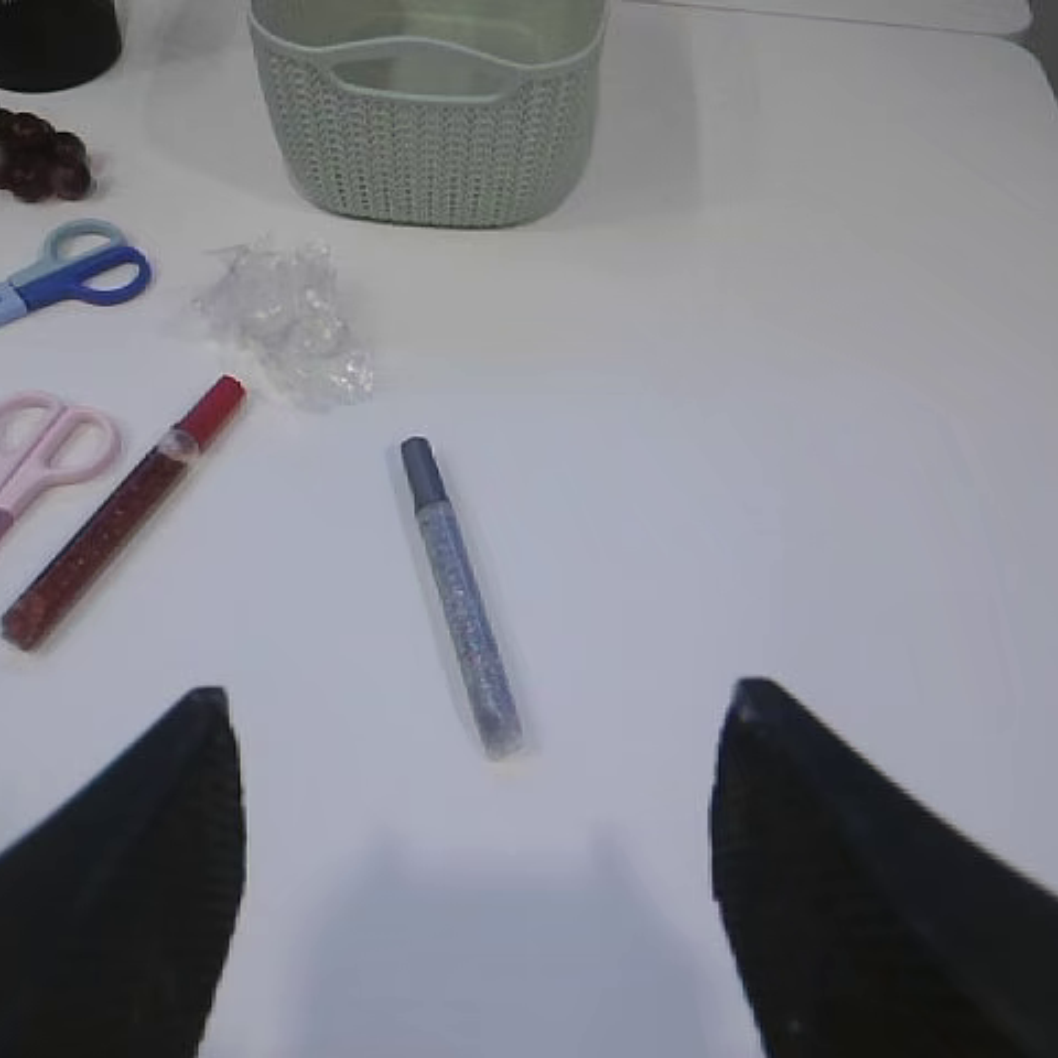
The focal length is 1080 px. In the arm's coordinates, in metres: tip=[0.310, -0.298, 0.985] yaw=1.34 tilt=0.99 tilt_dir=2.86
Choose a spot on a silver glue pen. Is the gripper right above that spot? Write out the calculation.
Silver glue pen: pixel (477, 651)
Spot straight below the gripper: (404, 992)
Error right in the picture ≈ 0.021 m
Error up in the picture ≈ 0.102 m
Picture right, in the arm's axes = (cos(yaw), sin(yaw)) = (cos(1.34), sin(1.34)) = (0.229, 0.973)
Picture up, in the arm's axes = (-sin(yaw), cos(yaw)) = (-0.973, 0.229)
Move = error right * picture right + error up * picture up = 0.021 * (0.229, 0.973) + 0.102 * (-0.973, 0.229) = (-0.094, 0.044) m
New position = tip + move = (0.310, -0.298) + (-0.094, 0.044) = (0.216, -0.254) m
Length of the move = sqrt((-0.094)^2 + 0.044^2) = 0.104 m
Lined up (within 0.02 m)? 0.104 >= 0.02, so no
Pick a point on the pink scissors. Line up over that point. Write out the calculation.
Pink scissors: pixel (18, 474)
Spot straight below the gripper: (404, 992)
Error right in the picture ≈ -0.145 m
Error up in the picture ≈ 0.177 m
Picture right, in the arm's axes = (cos(yaw), sin(yaw)) = (cos(1.34), sin(1.34)) = (0.229, 0.973)
Picture up, in the arm's axes = (-sin(yaw), cos(yaw)) = (-0.973, 0.229)
Move = error right * picture right + error up * picture up = -0.145 * (0.229, 0.973) + 0.177 * (-0.973, 0.229) = (-0.205, -0.101) m
New position = tip + move = (0.310, -0.298) + (-0.205, -0.101) = (0.105, -0.399) m
Length of the move = sqrt((-0.205)^2 + (-0.101)^2) = 0.229 m
Lined up before moving (within 0.02 m)? 0.229 >= 0.02, so no
